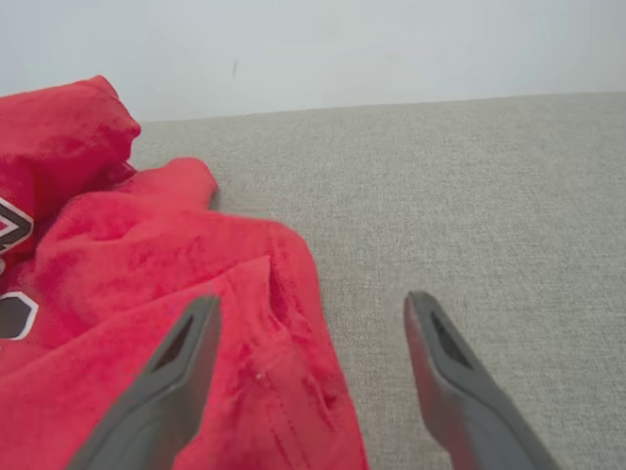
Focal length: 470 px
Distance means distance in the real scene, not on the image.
How far is the spot at pixel (9, 143) away from the spot at pixel (42, 314)? A rough figure will do. Answer in a sentence.

It's about 3 in.

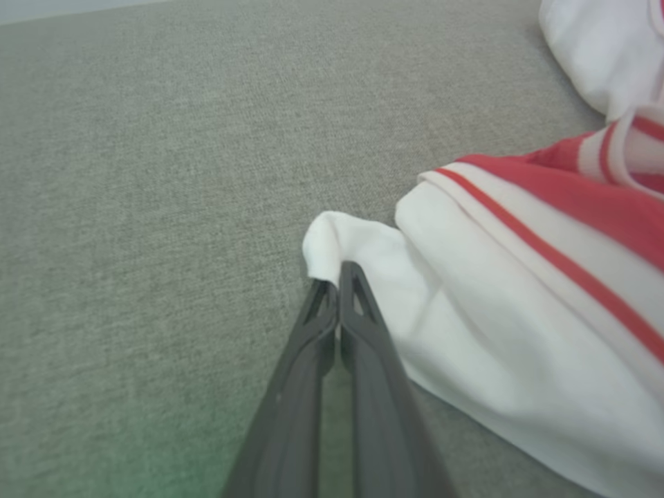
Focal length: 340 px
How far is the spot at pixel (262, 128) away from the spot at pixel (510, 447)? A rough figure will do. Answer in a sentence.

It's about 6 in.

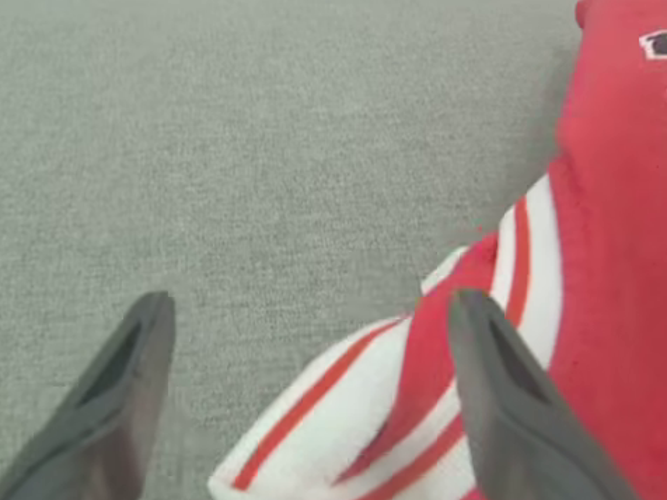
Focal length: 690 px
How far is the spot at pixel (80, 226) away from the spot at pixel (300, 294)? A rough figure will do. Answer in a sentence.

It's about 3 in.

